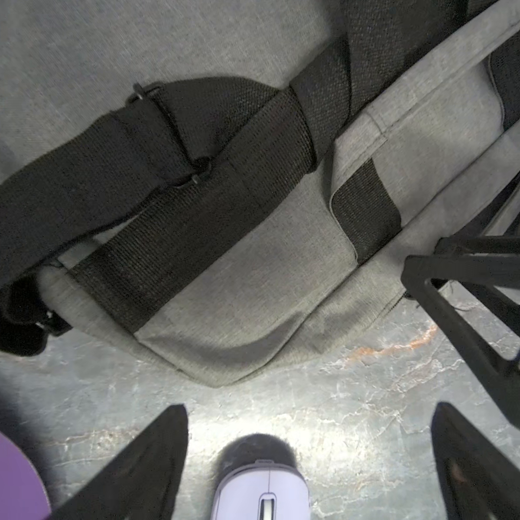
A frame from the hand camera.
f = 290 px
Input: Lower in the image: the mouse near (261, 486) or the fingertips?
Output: The mouse near (261, 486) is lower in the image.
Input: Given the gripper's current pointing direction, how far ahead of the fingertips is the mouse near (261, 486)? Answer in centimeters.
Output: 3.3 centimeters.
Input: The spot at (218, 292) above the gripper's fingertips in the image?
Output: Yes.
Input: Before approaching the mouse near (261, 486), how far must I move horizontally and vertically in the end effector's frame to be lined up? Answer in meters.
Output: Move 0.022 meters left and 0.102 meters down.
